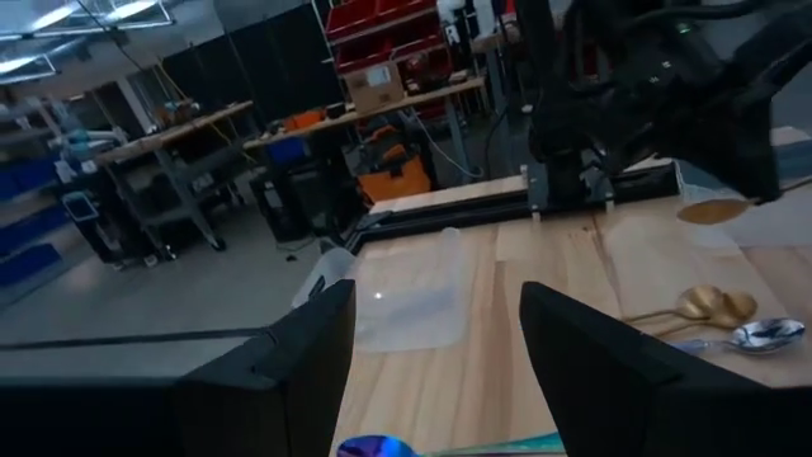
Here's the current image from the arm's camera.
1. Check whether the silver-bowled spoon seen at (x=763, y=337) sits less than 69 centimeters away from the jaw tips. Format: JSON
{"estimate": true}
